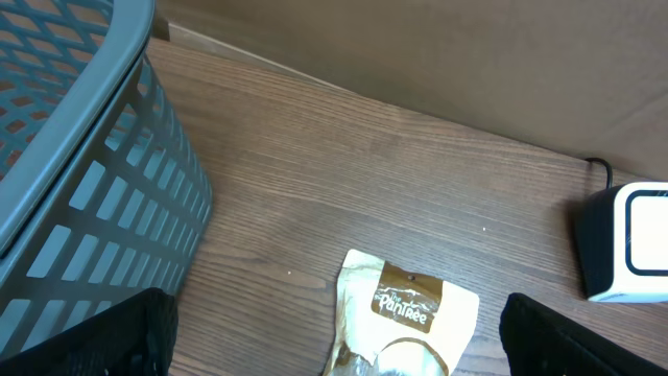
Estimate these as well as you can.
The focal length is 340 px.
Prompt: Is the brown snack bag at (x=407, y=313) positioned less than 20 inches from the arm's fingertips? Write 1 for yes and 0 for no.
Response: 1

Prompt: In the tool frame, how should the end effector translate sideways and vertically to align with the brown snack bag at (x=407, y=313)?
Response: 3.0 inches to the right, 8.0 inches down

